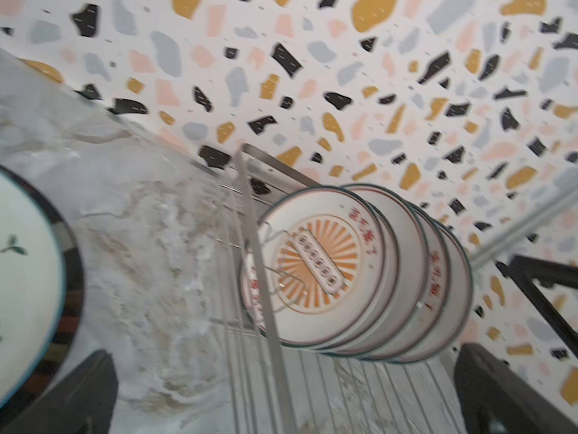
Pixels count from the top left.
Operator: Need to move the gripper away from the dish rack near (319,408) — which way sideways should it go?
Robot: left
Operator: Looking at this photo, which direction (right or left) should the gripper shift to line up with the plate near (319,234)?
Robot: right
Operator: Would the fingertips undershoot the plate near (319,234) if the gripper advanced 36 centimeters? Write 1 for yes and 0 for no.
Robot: 0
